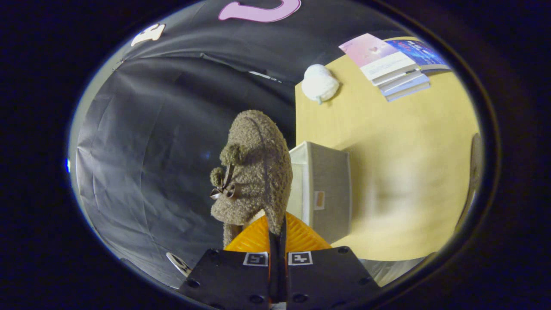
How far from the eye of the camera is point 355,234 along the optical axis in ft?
0.930

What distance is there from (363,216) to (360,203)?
1.58 inches

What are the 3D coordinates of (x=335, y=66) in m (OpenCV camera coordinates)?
(0.234, -0.452, 0.429)

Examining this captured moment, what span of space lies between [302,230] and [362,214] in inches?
11.12

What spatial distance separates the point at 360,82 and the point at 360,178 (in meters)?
0.348

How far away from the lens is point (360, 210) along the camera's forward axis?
29.8 centimetres

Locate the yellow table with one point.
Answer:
(409, 172)

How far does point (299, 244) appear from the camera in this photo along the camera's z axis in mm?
81

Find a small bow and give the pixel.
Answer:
(224, 191)

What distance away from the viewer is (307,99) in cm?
56.3

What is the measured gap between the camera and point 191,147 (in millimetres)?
480

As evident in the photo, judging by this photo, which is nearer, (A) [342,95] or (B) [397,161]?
(B) [397,161]

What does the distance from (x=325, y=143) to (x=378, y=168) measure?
0.679ft

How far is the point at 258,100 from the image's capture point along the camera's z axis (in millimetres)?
684

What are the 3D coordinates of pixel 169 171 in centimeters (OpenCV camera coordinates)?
(-41.3, 4.6, 41.6)

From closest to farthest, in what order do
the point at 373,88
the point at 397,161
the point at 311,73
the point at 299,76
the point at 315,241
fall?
the point at 315,241 → the point at 397,161 → the point at 373,88 → the point at 311,73 → the point at 299,76

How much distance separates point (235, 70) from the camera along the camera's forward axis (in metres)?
0.596

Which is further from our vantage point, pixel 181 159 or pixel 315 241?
pixel 181 159

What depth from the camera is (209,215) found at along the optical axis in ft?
1.594
